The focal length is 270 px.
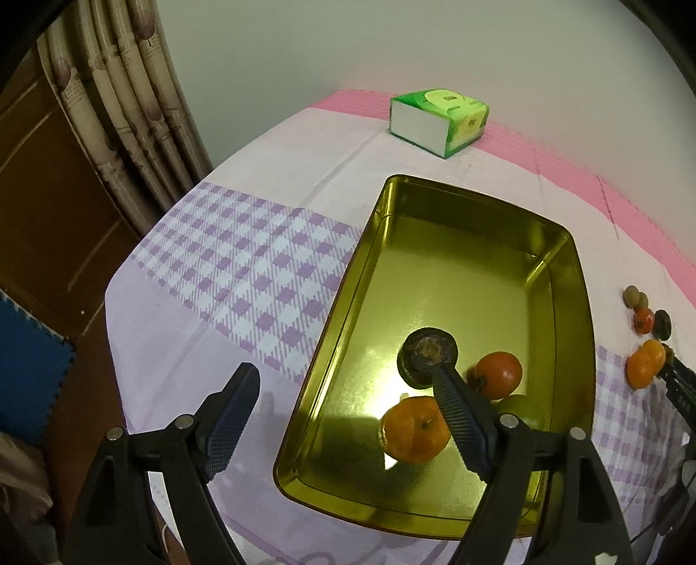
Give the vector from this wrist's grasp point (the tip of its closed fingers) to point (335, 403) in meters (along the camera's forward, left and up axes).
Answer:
(0.033, 0.007, -0.035)

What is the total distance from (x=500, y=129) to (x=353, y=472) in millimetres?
546

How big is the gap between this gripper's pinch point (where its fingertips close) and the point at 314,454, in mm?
69

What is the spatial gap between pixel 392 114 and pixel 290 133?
0.154 meters

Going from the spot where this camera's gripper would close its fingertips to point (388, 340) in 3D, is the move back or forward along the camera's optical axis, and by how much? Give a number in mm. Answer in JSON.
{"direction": "forward", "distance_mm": 53}

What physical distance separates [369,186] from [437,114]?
0.136m

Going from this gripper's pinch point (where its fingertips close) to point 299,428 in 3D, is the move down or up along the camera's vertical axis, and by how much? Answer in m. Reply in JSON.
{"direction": "down", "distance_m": 0.038}

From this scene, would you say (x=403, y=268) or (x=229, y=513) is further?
(x=403, y=268)

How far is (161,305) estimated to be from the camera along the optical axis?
207mm

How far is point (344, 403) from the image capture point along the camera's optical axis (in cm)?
16.3

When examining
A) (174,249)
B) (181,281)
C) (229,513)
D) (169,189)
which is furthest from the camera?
(169,189)

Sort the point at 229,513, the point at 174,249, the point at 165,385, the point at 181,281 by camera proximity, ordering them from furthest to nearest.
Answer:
the point at 174,249
the point at 181,281
the point at 165,385
the point at 229,513

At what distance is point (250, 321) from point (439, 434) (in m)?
0.153

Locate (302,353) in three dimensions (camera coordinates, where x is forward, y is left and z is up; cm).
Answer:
(18.2, 3.0, -4.0)

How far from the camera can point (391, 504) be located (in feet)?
0.418

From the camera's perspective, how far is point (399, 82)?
40.7cm

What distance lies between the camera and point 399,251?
8.67 inches

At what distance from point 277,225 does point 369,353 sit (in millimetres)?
150

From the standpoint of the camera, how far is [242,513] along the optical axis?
0.125 metres

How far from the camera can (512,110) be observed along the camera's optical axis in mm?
332

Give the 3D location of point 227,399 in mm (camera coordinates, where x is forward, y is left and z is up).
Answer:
(82, 41, -36)

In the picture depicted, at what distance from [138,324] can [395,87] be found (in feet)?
1.925

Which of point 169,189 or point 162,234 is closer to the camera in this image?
point 162,234

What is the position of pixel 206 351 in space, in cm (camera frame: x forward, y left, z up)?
(18.5, 10.8, -4.3)

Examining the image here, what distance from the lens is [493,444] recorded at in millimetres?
62

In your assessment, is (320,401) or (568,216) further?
(568,216)

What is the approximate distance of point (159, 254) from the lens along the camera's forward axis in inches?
9.42
